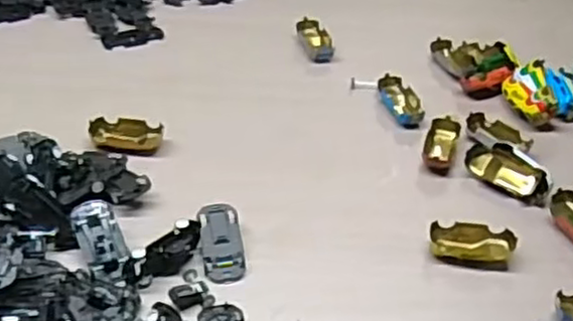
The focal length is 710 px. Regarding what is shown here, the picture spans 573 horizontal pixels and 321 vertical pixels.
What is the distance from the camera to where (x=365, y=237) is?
0.556 meters

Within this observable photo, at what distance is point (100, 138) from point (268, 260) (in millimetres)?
195

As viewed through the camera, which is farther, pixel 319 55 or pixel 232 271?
pixel 319 55

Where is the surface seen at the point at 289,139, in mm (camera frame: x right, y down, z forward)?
(3, -19, 647)

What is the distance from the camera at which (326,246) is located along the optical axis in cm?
54.8

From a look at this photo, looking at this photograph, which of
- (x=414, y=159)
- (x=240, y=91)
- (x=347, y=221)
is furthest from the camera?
(x=240, y=91)

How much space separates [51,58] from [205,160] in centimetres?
23.1

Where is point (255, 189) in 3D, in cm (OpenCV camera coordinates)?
(-2.6, 2.4, 59.1)

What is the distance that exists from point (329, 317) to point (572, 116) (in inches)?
13.32

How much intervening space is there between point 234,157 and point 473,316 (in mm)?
245

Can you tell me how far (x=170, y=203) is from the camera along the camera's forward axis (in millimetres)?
570

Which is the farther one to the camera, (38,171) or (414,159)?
(414,159)

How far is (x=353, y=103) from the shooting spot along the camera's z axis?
0.692 m

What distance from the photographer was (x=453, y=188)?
1.971ft

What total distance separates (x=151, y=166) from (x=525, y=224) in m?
0.311

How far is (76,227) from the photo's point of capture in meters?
0.520

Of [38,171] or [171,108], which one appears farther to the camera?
[171,108]

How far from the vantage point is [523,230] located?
0.552 m

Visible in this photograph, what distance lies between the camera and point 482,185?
602 mm

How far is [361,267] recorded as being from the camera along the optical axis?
1.750 feet

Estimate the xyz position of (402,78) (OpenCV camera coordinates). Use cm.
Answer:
(11.7, -8.2, 70.9)

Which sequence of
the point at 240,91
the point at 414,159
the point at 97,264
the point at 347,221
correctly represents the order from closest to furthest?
the point at 97,264 < the point at 347,221 < the point at 414,159 < the point at 240,91

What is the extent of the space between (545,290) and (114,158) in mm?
354
